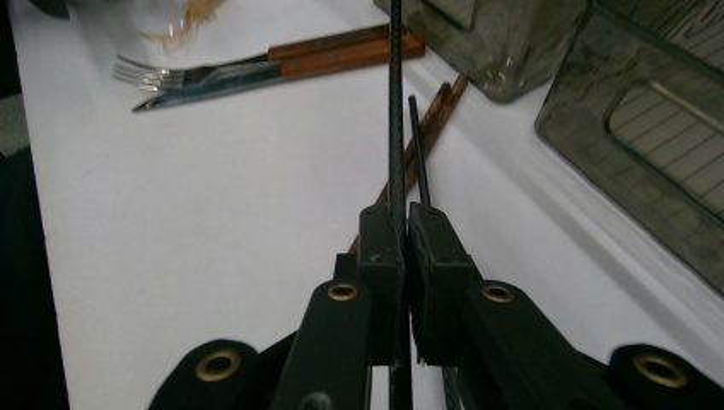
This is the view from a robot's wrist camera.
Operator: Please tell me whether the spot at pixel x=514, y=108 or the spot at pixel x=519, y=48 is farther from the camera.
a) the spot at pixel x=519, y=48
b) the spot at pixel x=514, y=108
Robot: b
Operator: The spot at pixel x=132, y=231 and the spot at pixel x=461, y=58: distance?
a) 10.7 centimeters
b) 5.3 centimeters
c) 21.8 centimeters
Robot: c
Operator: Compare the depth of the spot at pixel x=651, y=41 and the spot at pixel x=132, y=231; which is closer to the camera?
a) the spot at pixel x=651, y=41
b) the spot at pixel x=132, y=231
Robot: a
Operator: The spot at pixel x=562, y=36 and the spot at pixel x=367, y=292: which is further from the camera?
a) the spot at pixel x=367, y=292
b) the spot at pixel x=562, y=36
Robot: b
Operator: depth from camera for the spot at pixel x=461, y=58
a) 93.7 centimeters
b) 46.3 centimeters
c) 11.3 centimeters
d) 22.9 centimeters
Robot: d
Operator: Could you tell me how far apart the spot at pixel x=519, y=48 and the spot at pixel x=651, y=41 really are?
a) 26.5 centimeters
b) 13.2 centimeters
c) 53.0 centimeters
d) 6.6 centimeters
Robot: d
